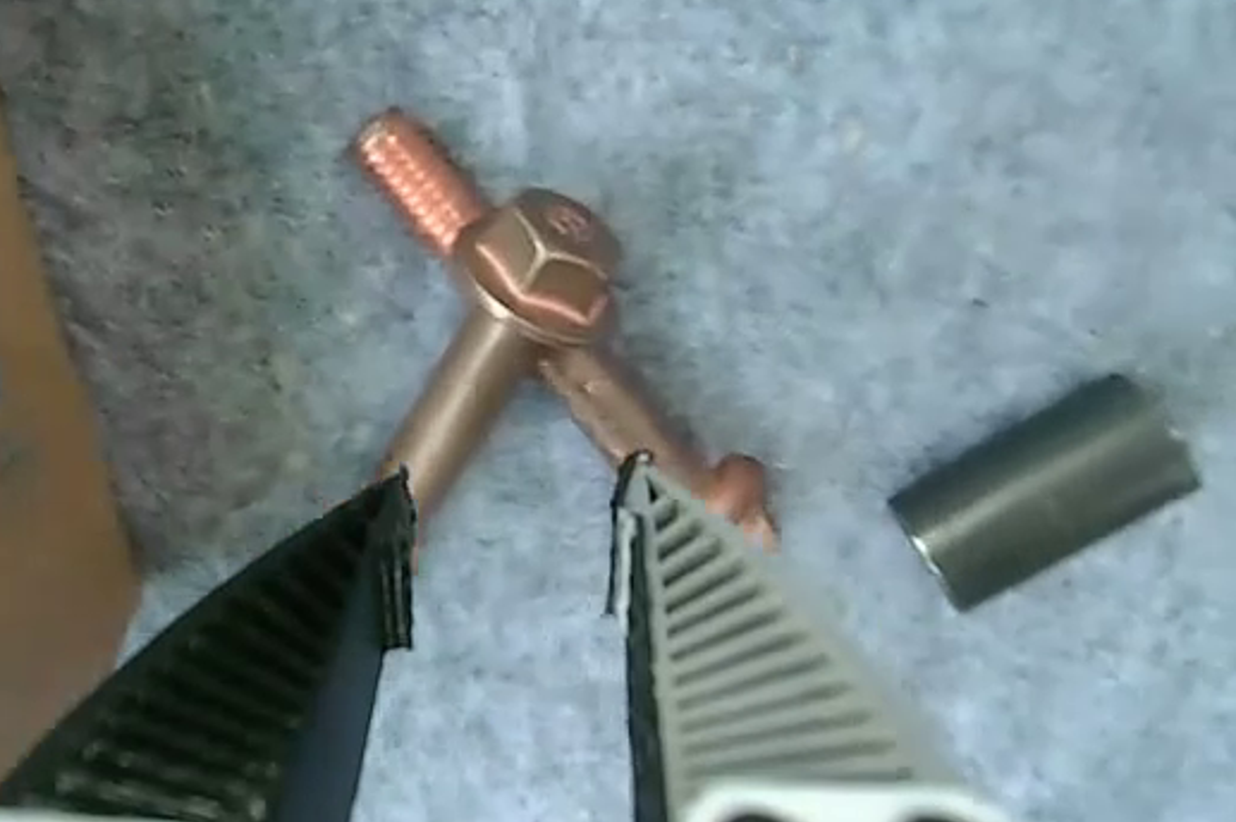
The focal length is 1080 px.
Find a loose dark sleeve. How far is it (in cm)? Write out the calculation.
Location: (1043, 488)
Edge pixels: (1012, 427), (1078, 551)
Size in the image = sqrt((1078 - 1012)^2 + (551 - 427)^2) = 140 px
Real size: about 1.8 cm
Distance from the camera = focal length * real size / size in the image = 1080 * 1.8 / 140 = 13.9 cm
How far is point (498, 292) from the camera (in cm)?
12.5
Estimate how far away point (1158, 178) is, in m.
0.136
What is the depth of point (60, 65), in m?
0.132
